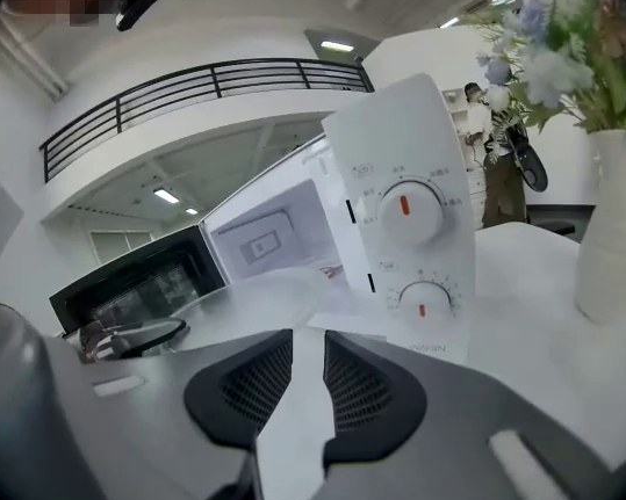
Prompt: Give the depth of the point at (245, 258) relative to the camera. [cm]
Response: 41.5cm.

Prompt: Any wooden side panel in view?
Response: Nope.

Prompt: So which is further, the point at (293, 168) or the point at (209, 289)?
Response: The point at (209, 289).

Prompt: Locate the knob panel with one point.
Response: (405, 226)

